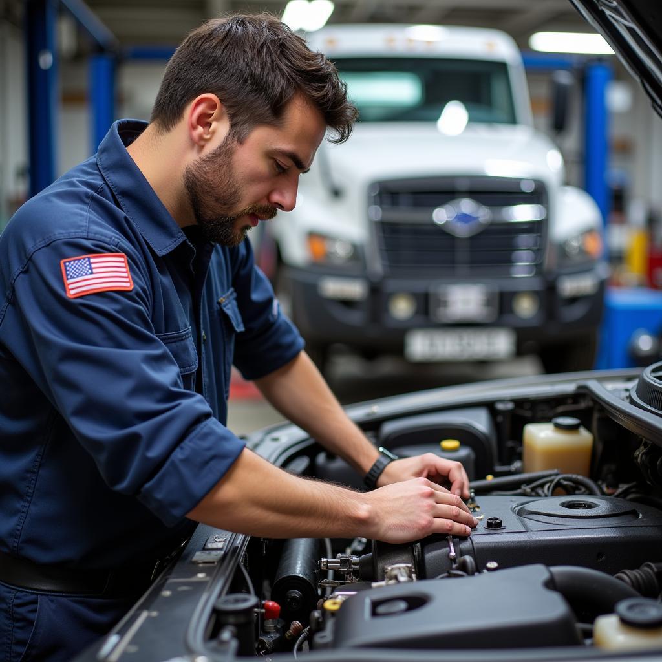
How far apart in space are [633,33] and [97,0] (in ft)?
41.0

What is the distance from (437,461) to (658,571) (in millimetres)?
467

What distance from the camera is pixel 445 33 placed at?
4.88 meters

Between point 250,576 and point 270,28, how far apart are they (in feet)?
3.30

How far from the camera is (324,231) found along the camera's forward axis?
13.8 ft

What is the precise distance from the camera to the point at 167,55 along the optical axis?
569cm

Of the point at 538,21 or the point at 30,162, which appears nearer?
the point at 30,162

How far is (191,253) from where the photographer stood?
4.84 ft

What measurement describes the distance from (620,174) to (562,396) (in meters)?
13.8

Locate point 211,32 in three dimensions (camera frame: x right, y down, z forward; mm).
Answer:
(-219, -546, 1446)

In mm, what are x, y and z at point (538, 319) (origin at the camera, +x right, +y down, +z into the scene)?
(1108, -64, 4223)

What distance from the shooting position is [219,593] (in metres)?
1.11

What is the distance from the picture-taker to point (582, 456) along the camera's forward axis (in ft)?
5.81

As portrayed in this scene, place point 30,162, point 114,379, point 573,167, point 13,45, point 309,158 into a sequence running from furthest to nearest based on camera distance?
point 13,45
point 573,167
point 30,162
point 309,158
point 114,379

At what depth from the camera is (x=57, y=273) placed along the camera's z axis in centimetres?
118

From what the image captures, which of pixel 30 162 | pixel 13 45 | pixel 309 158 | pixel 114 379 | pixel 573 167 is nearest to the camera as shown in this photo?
pixel 114 379

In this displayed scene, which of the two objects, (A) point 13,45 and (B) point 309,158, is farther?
(A) point 13,45

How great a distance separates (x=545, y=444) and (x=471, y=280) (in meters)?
2.50

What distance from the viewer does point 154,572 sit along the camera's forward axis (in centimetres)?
133

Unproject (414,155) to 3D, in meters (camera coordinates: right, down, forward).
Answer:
(0.47, -0.98, 4.42)

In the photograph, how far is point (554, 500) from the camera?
149cm

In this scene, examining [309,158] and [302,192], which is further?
[302,192]

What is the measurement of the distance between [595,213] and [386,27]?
5.60ft
